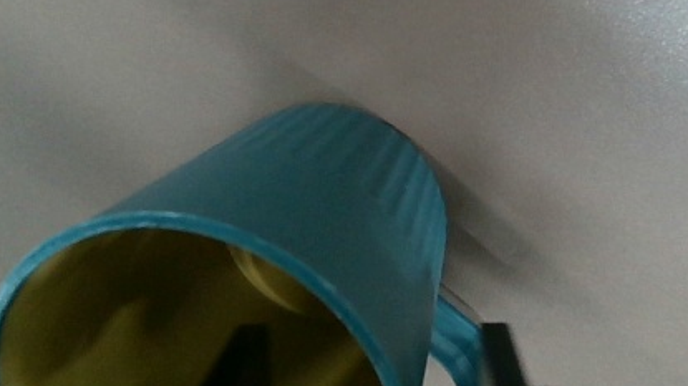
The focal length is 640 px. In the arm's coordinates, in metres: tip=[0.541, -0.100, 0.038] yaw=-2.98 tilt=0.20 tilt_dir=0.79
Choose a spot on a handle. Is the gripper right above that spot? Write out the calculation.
Handle: at (456, 337)
Where the gripper would land: (401, 276)
Gap right in the picture ~ 0.018 m
Gap up in the picture ~ -0.016 m
Picture right, in the arm's axes = (cos(yaw), sin(yaw)) = (cos(-2.98), sin(-2.98)) = (-0.987, -0.161)
Picture up, in the arm's axes = (-sin(yaw), cos(yaw)) = (0.161, -0.987)
Move = gap right * picture right + gap up * picture up = 0.018 * (-0.987, -0.161) + (-0.016) * (0.161, -0.987) = (-0.020, 0.013) m
Goal = tip + move = (0.541, -0.100) + (-0.020, 0.013) = (0.521, -0.087) m
Distance to move = sqrt((-0.020)**2 + 0.013**2) = 0.024 m
Lined up (within 0.02 m)? 0.024 >= 0.02, so no
